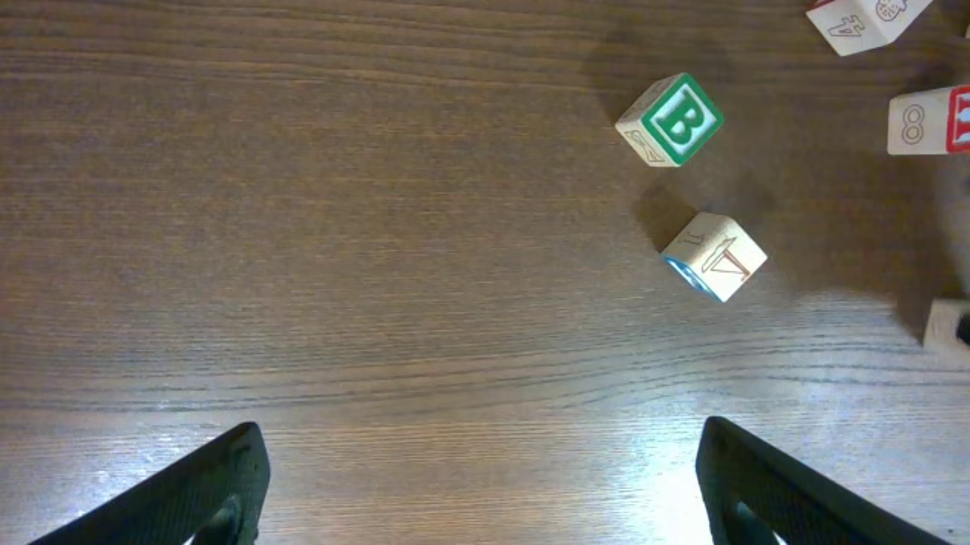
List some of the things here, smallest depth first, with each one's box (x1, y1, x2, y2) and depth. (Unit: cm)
- wooden alphabet block: [615, 73, 723, 167]; 21.8 cm
- wooden alphabet block: [662, 212, 767, 301]; 23.4 cm
- wooden alphabet block: [887, 85, 970, 154]; 23.9 cm

